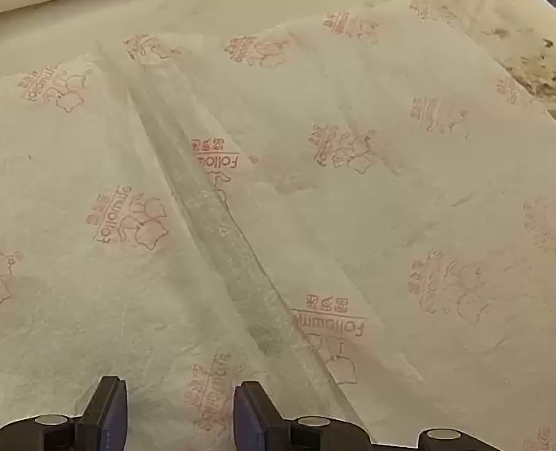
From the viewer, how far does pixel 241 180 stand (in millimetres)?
221

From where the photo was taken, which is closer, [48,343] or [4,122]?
[48,343]

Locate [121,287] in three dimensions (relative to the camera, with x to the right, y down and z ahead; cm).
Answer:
(-5.0, 2.0, 18.7)

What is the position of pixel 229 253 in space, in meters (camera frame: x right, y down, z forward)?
(-0.016, 0.010, 0.201)

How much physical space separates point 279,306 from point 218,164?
6.3 centimetres

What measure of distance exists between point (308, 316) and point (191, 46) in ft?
0.464

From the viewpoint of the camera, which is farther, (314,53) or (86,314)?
(314,53)

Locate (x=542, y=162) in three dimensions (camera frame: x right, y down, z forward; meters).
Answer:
(0.124, -0.030, 0.257)

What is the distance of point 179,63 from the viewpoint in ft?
0.839

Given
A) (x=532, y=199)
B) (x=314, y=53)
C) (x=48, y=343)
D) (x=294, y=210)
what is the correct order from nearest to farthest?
(x=48, y=343) → (x=294, y=210) → (x=532, y=199) → (x=314, y=53)

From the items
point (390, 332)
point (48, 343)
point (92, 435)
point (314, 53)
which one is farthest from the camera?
point (314, 53)

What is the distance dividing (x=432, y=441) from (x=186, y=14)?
0.798 feet

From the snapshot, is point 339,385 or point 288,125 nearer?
point 339,385

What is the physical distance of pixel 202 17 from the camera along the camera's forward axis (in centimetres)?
27.9

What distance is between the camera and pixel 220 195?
21.5 cm

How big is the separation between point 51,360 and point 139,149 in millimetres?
90

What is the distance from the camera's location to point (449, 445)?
0.091m

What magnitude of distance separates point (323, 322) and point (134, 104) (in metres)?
0.118

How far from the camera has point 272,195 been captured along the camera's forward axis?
0.219 metres

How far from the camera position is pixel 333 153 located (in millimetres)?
236

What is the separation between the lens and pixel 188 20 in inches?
10.86

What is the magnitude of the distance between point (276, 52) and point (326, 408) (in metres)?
0.166

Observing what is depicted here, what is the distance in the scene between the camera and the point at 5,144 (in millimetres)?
215
